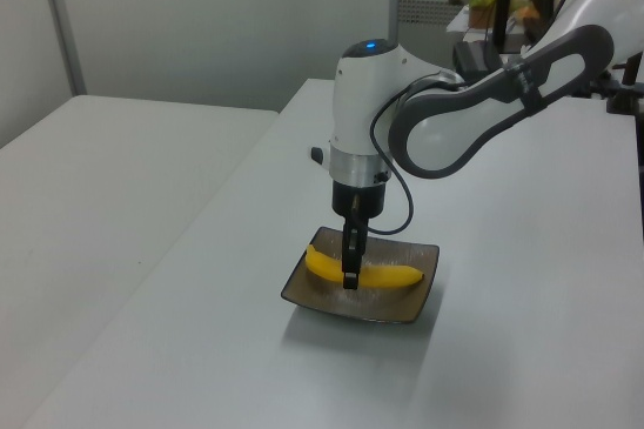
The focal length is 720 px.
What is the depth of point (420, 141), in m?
0.829
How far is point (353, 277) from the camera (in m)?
1.068
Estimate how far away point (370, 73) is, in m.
0.885
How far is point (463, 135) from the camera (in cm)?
82.3
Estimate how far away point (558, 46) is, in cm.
77.8
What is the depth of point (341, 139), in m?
0.949
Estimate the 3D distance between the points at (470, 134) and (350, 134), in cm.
17.0
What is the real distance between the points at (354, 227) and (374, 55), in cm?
24.2
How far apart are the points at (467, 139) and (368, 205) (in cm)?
20.0
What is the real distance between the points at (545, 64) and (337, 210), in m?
0.339
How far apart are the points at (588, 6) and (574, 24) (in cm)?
2.7
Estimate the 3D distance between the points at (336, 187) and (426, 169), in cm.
17.6
